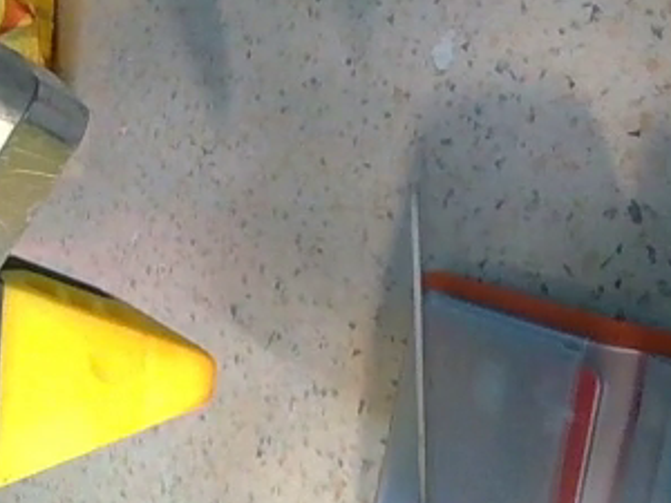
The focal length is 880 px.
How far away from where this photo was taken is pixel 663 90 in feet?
0.55

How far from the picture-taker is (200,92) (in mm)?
324

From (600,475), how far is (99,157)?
0.29m

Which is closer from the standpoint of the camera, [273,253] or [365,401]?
[365,401]

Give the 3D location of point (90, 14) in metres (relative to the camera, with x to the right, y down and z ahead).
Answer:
(-0.114, -0.111, 0.419)

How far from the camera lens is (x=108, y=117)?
1.284 ft

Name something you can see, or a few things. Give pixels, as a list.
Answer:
- thin dark credit card [419,338]

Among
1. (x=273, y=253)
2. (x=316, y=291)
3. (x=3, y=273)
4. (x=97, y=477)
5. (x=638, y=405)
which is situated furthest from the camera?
(x=97, y=477)

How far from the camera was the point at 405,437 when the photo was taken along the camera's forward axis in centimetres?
21.3

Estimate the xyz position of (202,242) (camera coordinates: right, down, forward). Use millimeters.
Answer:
(-46, -3, 313)

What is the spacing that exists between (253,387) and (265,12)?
0.12 meters

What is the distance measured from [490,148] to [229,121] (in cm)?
12.6

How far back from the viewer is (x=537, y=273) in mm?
190

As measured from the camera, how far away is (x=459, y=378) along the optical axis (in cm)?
19.1

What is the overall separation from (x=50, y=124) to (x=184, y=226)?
0.609 feet

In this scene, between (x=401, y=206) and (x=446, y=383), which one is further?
(x=401, y=206)

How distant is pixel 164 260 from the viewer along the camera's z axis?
13.24 inches

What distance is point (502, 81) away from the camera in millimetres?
203
